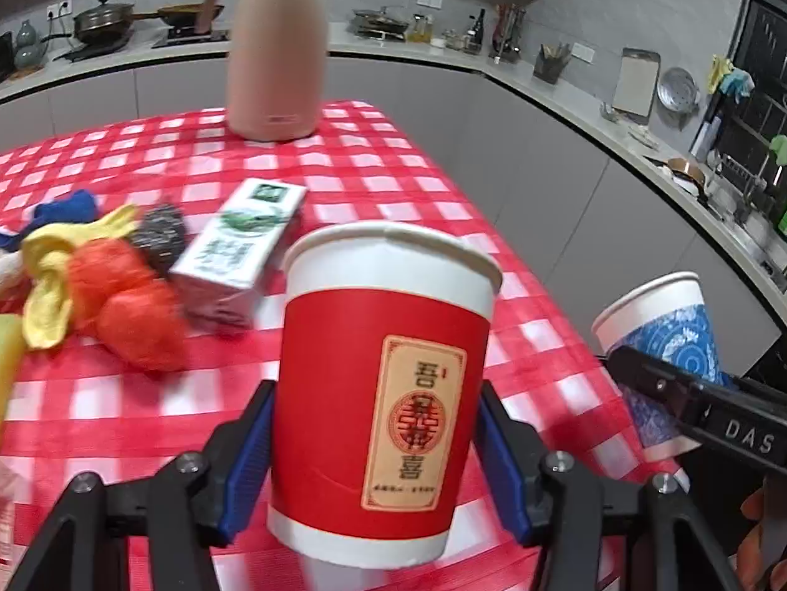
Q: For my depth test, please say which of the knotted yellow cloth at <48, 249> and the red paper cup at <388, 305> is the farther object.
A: the knotted yellow cloth
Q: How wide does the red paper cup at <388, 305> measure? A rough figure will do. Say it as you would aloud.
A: two inches
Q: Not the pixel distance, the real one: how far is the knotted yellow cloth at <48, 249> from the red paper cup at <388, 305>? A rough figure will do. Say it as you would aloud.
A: ten inches
